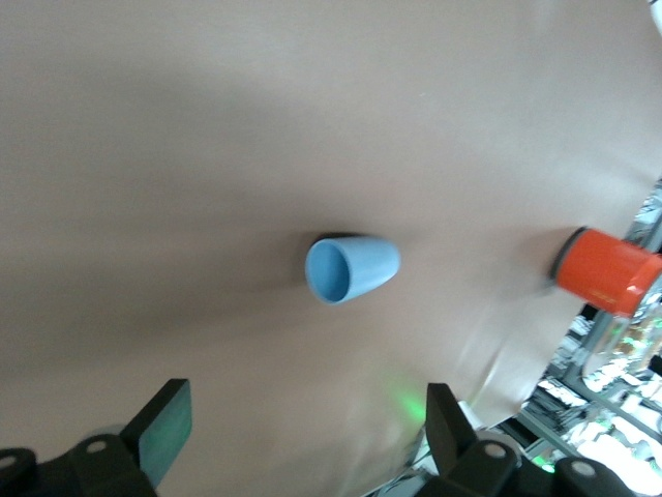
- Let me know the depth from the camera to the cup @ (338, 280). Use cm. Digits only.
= 50.6
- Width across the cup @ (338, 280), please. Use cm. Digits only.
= 7.3
